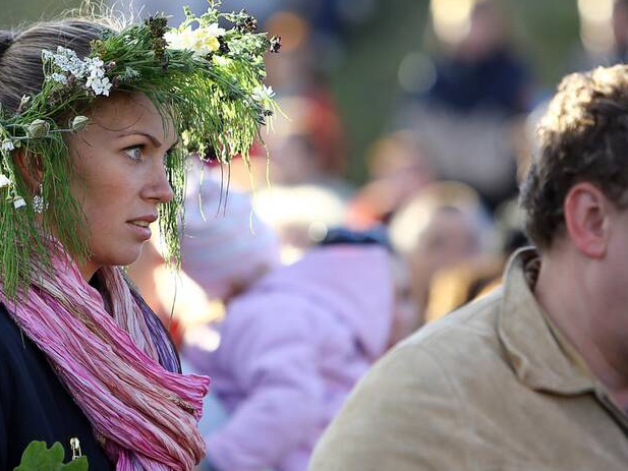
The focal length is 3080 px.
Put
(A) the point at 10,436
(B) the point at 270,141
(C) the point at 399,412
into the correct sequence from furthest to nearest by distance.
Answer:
(B) the point at 270,141
(A) the point at 10,436
(C) the point at 399,412

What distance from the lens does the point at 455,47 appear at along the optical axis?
23353 mm

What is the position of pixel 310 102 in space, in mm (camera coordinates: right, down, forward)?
(-24, -1017, 23541)

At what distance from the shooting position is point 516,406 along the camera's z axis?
5181 mm

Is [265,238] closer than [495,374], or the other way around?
[495,374]

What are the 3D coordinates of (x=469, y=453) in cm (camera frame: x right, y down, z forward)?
(25, 36, 505)

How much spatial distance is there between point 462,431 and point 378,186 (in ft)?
57.2

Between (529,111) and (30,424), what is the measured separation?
17.0 m

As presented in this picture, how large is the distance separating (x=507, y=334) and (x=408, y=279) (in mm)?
9886

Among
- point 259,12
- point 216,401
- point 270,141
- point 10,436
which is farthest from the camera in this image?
point 259,12

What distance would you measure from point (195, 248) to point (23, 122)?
426 cm

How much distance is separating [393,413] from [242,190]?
6191 millimetres

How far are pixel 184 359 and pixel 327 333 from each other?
1.75 feet

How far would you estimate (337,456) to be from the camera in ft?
16.7

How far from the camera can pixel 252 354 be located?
1059 centimetres

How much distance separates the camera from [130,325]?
6.97m

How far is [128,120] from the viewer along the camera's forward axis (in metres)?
6.70

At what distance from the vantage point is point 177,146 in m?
7.21

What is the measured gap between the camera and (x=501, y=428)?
202 inches

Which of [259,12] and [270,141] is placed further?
[259,12]

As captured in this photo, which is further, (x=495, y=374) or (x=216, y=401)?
(x=216, y=401)

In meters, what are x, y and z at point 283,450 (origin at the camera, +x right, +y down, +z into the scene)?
(-0.10, 0.73, 10.47)

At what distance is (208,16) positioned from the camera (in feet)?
23.1
